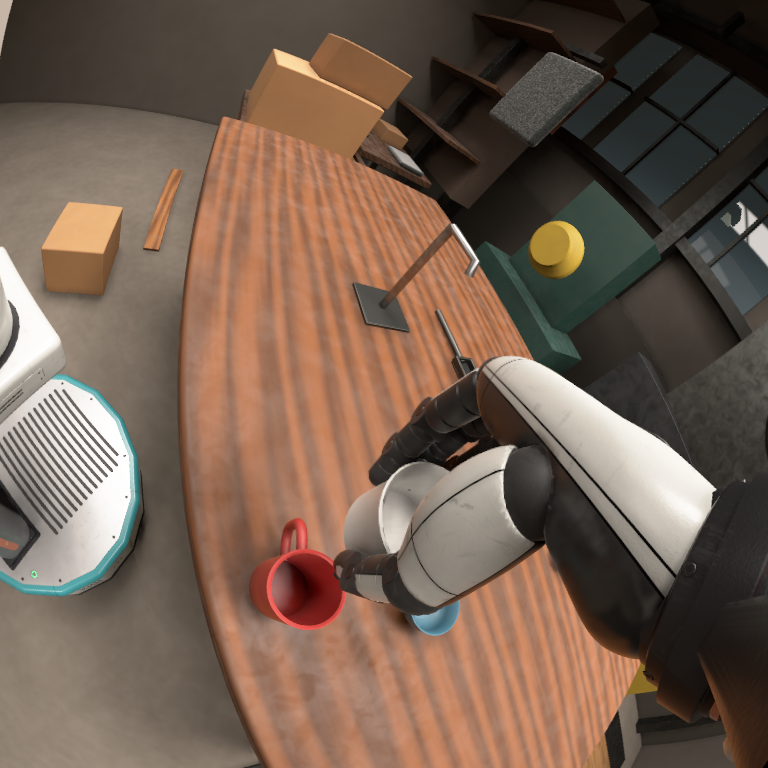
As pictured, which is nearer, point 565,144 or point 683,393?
point 683,393

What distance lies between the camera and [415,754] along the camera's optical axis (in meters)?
0.25

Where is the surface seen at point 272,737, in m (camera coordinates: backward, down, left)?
(-0.205, 0.368, 0.116)

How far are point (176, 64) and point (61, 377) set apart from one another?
312.4cm

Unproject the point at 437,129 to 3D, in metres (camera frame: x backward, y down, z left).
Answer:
(-2.251, -2.087, -0.439)

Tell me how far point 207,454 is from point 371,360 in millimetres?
325

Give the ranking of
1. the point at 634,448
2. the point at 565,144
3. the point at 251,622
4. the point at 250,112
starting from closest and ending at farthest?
the point at 634,448
the point at 251,622
the point at 250,112
the point at 565,144

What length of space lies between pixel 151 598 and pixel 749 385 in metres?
2.67

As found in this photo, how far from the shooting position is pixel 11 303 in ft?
0.95

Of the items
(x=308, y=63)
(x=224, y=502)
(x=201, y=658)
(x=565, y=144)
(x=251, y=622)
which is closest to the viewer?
(x=251, y=622)

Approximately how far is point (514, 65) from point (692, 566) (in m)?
3.72

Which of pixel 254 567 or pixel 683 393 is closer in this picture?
pixel 254 567

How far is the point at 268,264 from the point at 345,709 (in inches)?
26.84

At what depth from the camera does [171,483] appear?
39.01 inches

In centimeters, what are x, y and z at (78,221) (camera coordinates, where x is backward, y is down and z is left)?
(-92.6, -69.1, 129.9)

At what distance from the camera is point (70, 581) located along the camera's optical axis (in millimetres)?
478

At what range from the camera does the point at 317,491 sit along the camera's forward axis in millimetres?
409

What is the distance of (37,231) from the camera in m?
0.98

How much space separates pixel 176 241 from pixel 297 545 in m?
1.85

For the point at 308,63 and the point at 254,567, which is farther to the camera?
the point at 308,63

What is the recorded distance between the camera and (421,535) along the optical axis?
0.11 m

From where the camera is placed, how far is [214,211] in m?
0.56

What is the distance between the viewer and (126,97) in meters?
1.71
